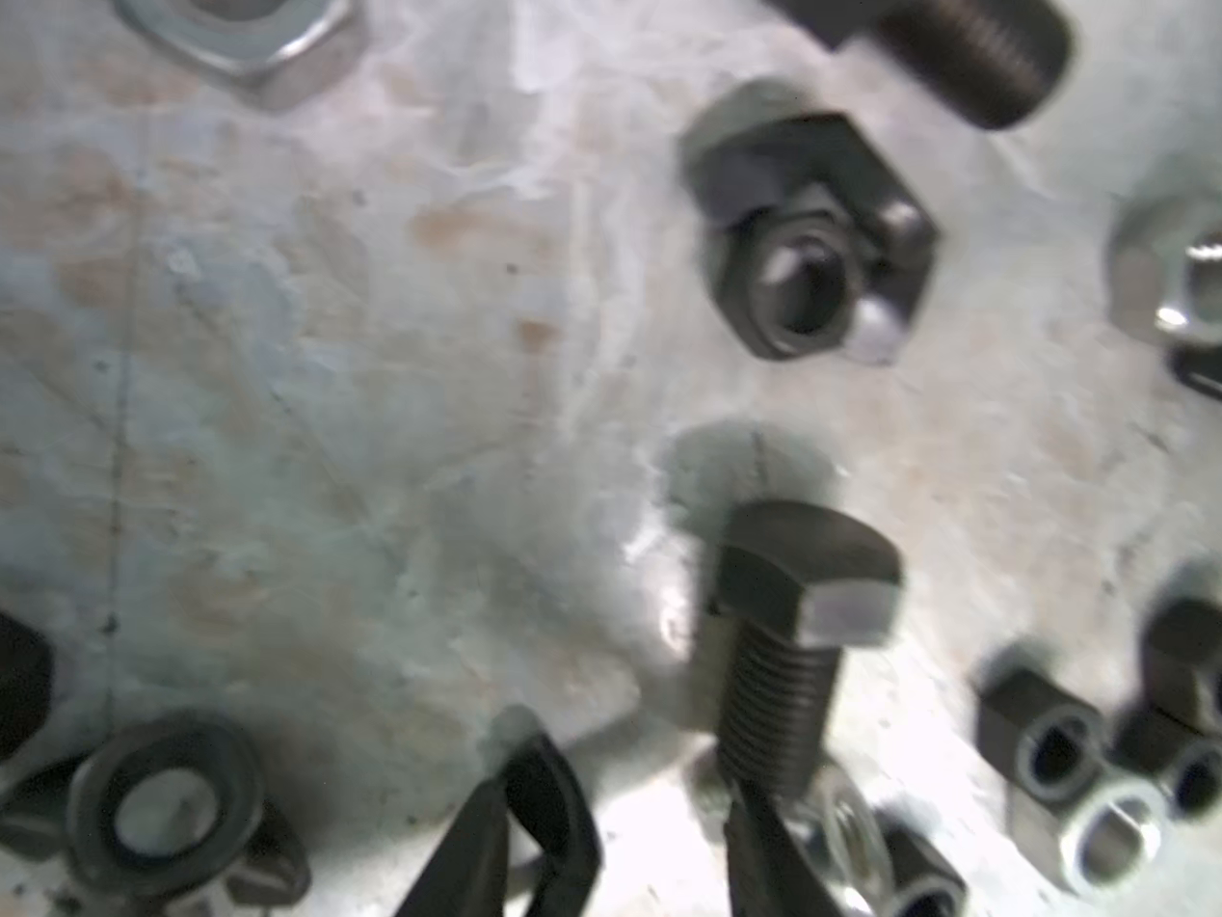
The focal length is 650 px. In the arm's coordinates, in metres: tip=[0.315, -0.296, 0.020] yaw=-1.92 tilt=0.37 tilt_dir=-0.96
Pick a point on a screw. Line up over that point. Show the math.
Screw: at (781, 647)
Where the gripper would land: (598, 766)
Gap right in the image ≈ 0.023 m
Gap up in the image ≈ 0.024 m
Image right, in the arm's axes = (cos(yaw), sin(yaw)) = (cos(-1.92), sin(-1.92)) = (-0.342, -0.940)
Image up, in the arm's axes = (-sin(yaw), cos(yaw)) = (0.940, -0.342)
Move = gap right × image right + gap up × image up = 0.023 × (-0.342, -0.940) + 0.024 × (0.940, -0.342) = (0.015, -0.030) m
New position = tip + move = (0.315, -0.296) + (0.015, -0.030) = (0.330, -0.326) m
Length of the move = √(0.015² + (-0.030)²) = 0.034 m
Lined up before the move (within 0.02 m)? 0.034 ≥ 0.02, so no
